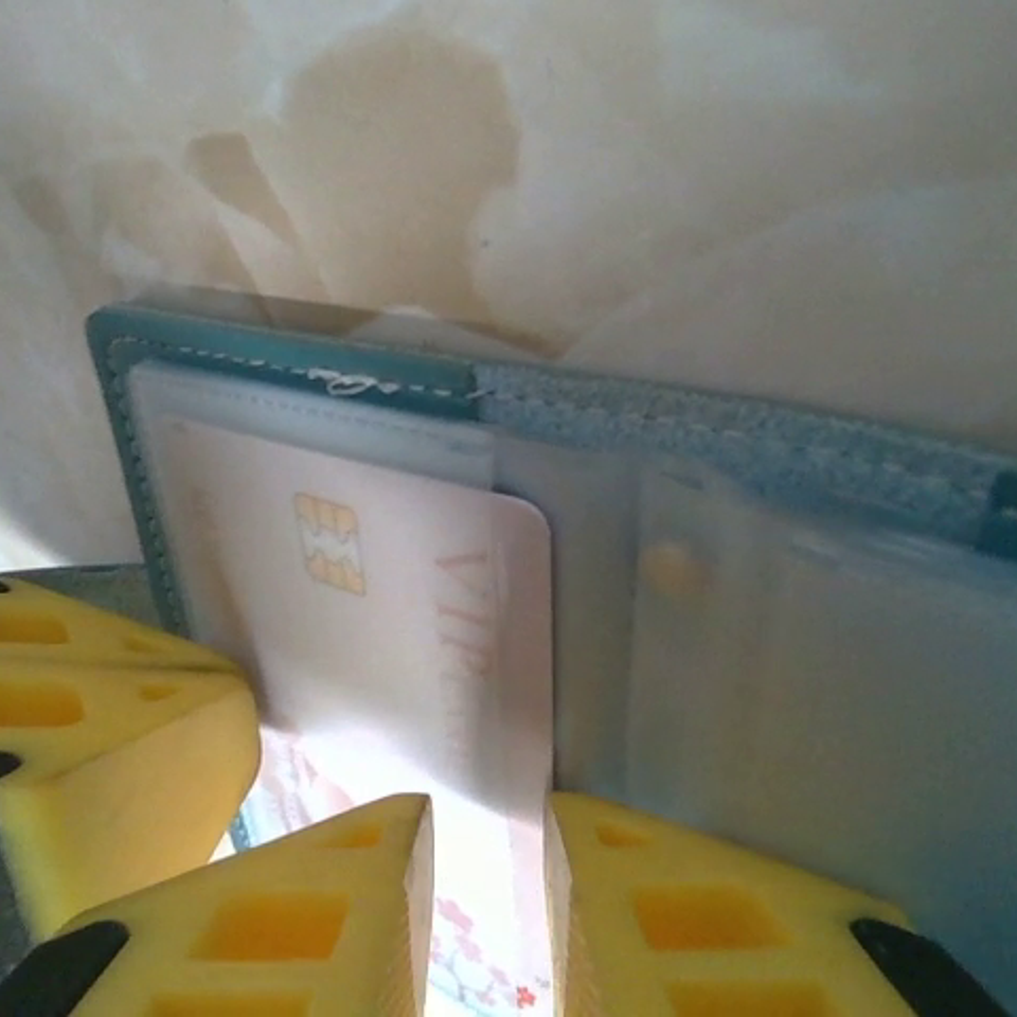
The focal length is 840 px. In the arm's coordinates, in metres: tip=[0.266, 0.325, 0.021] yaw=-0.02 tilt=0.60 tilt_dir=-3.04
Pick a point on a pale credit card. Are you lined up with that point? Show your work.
Pale credit card: at (380, 594)
Spot straight below the gripper: (512, 806)
Error right in the image ≈ -0.017 m
Error up in the image ≈ 0.024 m
Image right, in the arm's axes = (cos(yaw), sin(yaw)) = (cos(-0.02), sin(-0.02)) = (1.000, -0.020)
Image up, in the arm's axes = (-sin(yaw), cos(yaw)) = (0.020, 1.000)
Move = error right * image right + error up * image up = -0.017 * (1.000, -0.020) + 0.024 * (0.020, 1.000) = (-0.017, 0.024) m
New position = tip + move = (0.266, 0.325) + (-0.017, 0.024) = (0.249, 0.349) m
Length of the move = sqrt((-0.017)^2 + 0.024^2) = 0.029 m
Lined up (within 0.02 m)? 0.029 >= 0.02, so no
